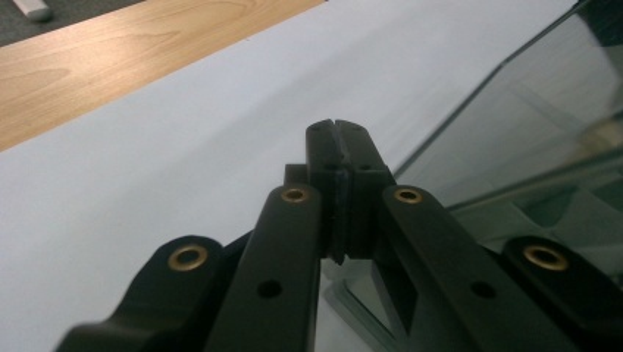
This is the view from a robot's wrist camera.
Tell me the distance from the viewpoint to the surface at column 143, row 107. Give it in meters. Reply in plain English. The estimated depth of the surface at column 143, row 107 from the camera is 0.197 m.
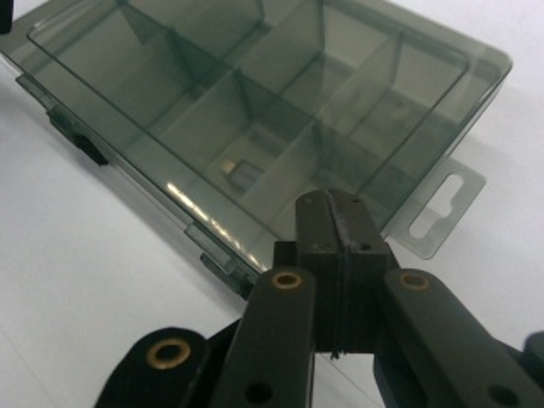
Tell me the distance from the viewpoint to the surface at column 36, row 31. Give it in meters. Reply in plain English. The estimated depth of the surface at column 36, row 31 from the camera is 0.199 m.
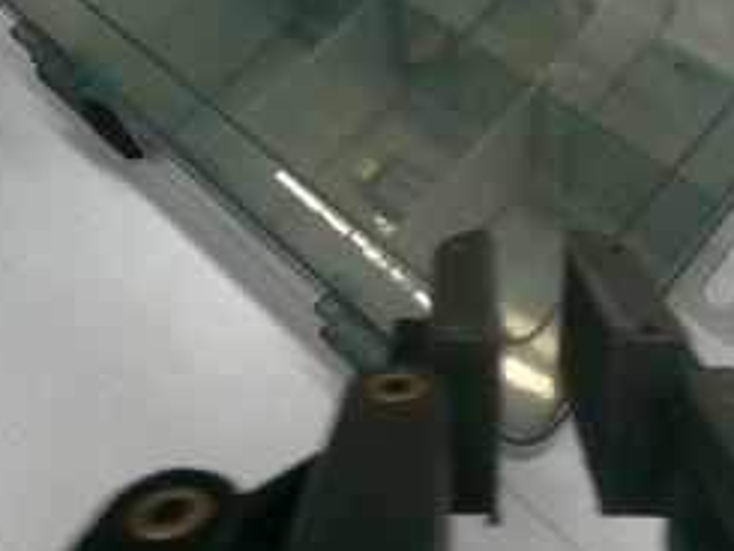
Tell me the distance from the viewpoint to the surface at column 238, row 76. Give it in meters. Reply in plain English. The estimated depth of the surface at column 238, row 76 from the camera is 0.220 m.
